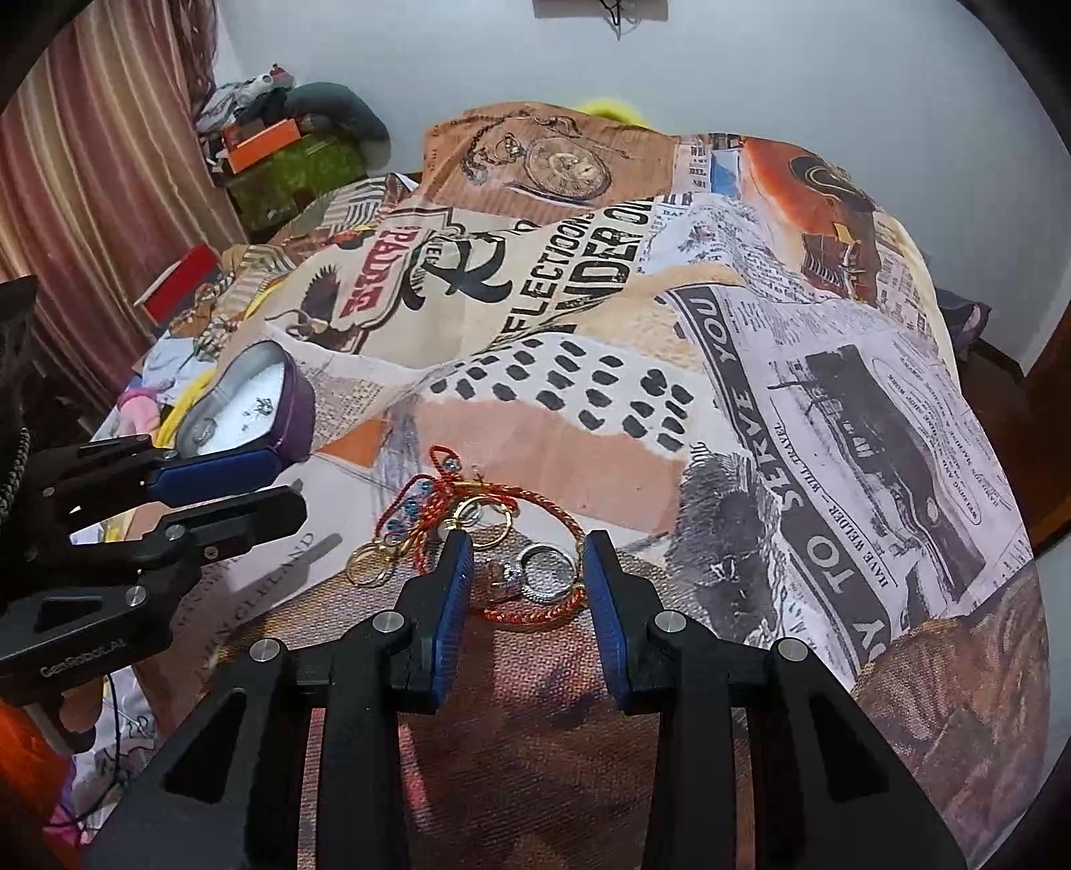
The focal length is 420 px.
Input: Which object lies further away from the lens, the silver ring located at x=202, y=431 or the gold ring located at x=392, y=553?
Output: silver ring
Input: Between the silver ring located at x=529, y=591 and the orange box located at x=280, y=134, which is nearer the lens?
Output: silver ring
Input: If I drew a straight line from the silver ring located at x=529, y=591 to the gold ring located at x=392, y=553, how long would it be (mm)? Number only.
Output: 52
